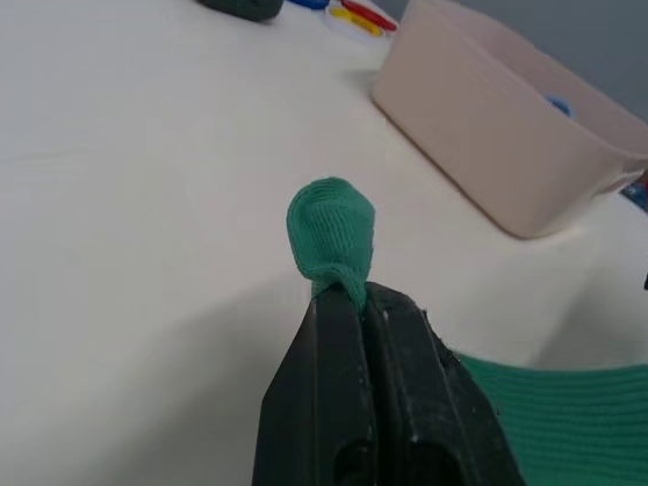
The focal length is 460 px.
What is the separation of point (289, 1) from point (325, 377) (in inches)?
22.55

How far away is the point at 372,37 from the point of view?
544 millimetres

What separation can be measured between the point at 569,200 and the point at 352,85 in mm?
219

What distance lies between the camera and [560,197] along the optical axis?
12.75 inches

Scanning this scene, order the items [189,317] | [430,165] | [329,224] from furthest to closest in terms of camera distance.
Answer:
[430,165], [189,317], [329,224]

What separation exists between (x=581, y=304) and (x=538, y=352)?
0.292 feet

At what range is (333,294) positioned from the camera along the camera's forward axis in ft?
0.262

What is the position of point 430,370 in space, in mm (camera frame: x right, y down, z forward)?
(15, 18, 64)

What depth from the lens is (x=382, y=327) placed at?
70 millimetres

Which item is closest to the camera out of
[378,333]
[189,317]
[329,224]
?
[378,333]

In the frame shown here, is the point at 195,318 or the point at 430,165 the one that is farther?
the point at 430,165

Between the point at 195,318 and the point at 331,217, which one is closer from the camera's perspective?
the point at 331,217

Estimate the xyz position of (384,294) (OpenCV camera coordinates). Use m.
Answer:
(0.011, 0.009, 0.080)

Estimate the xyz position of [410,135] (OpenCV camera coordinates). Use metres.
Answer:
(0.077, -0.095, 0.398)

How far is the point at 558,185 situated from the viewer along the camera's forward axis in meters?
0.319

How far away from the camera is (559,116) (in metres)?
0.310

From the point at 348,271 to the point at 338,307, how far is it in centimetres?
1.1

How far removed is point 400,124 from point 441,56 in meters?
0.067

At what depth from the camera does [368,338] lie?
73 mm

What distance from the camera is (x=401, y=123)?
1.324 feet

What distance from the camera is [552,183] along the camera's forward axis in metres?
0.322

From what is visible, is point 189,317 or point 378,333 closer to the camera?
point 378,333
